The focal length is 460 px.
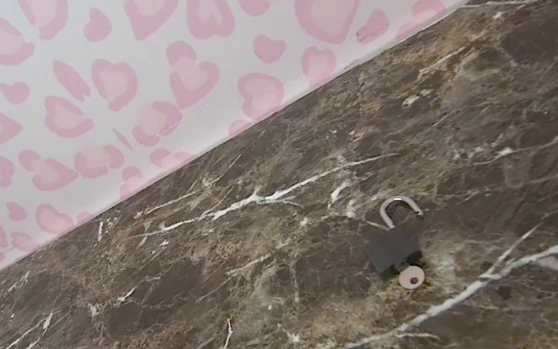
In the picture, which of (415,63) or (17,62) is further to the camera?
(17,62)

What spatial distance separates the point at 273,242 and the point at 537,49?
262 millimetres

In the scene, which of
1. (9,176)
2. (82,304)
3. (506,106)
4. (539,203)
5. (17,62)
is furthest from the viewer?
(9,176)

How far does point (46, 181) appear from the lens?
64.6cm

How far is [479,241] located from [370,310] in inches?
3.25

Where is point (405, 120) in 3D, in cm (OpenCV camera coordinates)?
(11.0, -4.3, 43.9)

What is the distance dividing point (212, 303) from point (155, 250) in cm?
13.2

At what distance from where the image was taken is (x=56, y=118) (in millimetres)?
591

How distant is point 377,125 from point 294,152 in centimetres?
8.7

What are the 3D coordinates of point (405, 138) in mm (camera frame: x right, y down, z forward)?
(107, -27, 423)

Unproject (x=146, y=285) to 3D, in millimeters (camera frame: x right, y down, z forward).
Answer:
(-142, 112, 473)

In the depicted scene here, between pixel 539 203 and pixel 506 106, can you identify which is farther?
pixel 506 106

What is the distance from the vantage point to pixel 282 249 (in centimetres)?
40.8

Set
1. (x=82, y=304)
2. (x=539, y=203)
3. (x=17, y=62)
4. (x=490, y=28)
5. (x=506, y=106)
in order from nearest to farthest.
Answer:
(x=539, y=203) → (x=506, y=106) → (x=490, y=28) → (x=82, y=304) → (x=17, y=62)

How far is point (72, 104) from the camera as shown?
1.911ft

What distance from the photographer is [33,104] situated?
1.898ft

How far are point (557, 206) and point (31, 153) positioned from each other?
0.606 meters

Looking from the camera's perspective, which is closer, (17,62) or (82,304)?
(82,304)

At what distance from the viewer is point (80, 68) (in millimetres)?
556

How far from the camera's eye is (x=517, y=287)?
29.3cm

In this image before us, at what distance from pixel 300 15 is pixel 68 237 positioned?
0.430 meters

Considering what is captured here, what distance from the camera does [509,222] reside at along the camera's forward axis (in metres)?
0.323

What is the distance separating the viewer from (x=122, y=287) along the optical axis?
1.623ft
